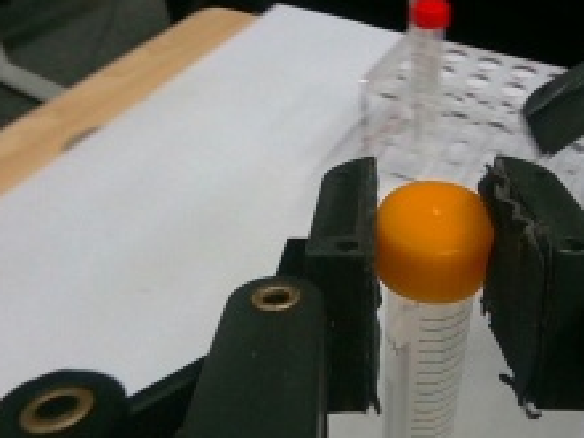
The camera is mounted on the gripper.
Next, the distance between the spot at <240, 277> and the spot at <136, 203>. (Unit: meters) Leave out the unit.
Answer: 0.104
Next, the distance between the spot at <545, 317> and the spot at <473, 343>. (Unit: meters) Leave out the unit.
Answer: 0.244
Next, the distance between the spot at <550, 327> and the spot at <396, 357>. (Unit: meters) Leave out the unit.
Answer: 0.039
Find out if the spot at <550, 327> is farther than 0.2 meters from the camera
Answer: No.
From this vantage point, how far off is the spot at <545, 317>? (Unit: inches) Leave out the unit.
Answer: 2.8
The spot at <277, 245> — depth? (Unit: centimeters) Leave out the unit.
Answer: 36.7
